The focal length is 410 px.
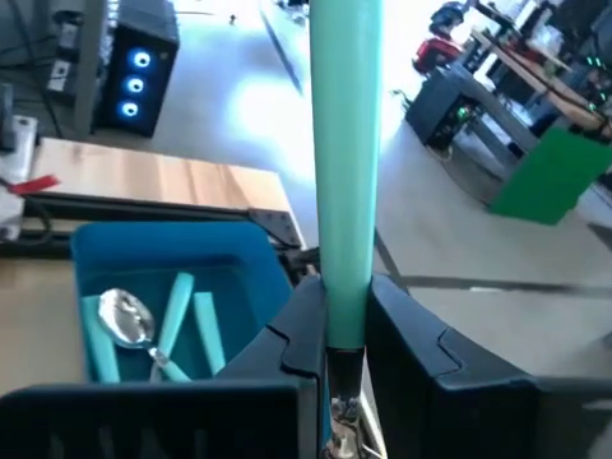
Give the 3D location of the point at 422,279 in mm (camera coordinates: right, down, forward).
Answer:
(577, 249, 2040)

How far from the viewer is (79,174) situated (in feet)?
1.613

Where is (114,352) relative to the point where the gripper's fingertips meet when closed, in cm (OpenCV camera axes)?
(-17.5, 8.6, 24.4)

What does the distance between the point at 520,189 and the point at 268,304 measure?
2.871 meters

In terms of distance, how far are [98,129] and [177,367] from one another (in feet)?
6.002

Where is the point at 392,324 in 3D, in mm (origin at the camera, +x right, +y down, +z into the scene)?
(17, 18, 79)

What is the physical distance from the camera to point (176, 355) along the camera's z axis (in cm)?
38.5

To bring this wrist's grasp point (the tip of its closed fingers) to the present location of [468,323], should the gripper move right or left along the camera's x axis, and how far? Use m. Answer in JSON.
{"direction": "right", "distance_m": 0.760}

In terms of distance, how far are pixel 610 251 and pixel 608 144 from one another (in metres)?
0.963

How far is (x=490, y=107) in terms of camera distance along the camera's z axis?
3013 mm

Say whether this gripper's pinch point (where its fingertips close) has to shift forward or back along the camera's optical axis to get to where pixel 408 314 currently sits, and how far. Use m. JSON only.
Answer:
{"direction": "back", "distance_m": 0.027}

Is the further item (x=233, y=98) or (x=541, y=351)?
(x=233, y=98)

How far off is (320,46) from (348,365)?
0.072 meters

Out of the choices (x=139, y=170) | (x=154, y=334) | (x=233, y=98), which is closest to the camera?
(x=154, y=334)

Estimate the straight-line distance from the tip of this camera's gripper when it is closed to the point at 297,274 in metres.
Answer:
0.387

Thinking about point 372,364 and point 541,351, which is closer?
point 372,364

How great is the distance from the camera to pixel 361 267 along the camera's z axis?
0.095m

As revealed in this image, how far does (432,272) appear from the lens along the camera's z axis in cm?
211.9

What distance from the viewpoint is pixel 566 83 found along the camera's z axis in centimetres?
292.1

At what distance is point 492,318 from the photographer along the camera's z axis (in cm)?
205.1

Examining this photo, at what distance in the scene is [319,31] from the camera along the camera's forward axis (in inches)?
2.90

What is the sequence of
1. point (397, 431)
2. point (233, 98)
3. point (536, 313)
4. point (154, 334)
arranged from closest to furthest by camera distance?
point (397, 431) < point (154, 334) < point (536, 313) < point (233, 98)

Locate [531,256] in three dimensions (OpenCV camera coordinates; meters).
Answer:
(1.478, 0.181, 2.681)

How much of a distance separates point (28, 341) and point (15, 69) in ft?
6.537

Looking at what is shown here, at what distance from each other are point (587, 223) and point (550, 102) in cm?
142.6

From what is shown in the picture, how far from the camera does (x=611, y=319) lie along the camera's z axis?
2529 mm

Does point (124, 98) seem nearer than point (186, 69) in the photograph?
Yes
